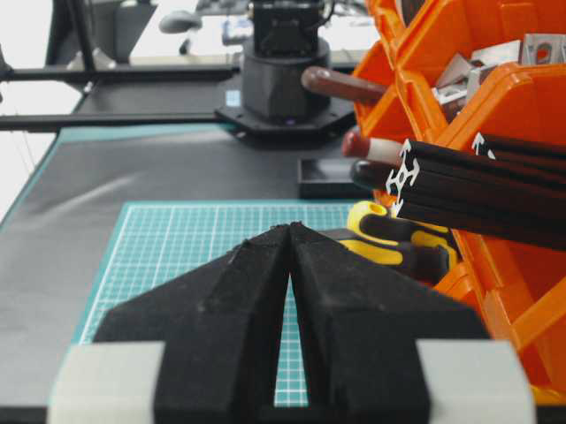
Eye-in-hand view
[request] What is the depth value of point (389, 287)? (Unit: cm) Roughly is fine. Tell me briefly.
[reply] 10 cm from the camera.
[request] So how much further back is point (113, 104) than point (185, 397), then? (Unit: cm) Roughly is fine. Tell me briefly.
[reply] 75 cm.
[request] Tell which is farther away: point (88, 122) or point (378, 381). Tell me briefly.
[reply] Point (88, 122), I'd say.
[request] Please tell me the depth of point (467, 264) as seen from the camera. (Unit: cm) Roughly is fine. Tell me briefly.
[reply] It's roughly 20 cm from the lens.
